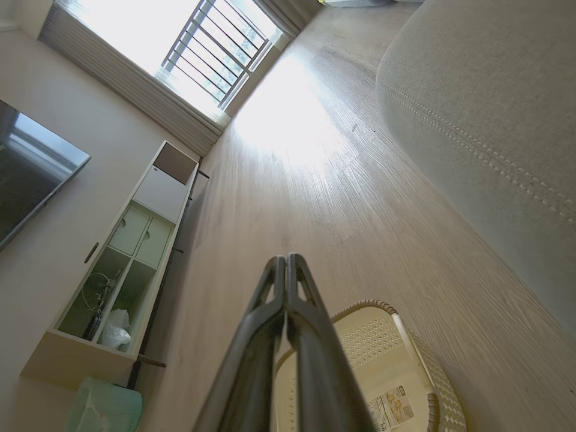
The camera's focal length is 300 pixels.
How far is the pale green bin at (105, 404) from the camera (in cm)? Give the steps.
Actual span ≈ 27.9 cm
Endpoints: (71, 404), (142, 404)
Span in the image = 142 - 71 = 71 px
Depth = focal length × actual span / span in the image = 300 × 27.9 / 71 = 117.9 cm
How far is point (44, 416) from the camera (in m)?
1.177
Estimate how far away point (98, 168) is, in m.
2.294
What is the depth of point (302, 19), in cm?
290.4
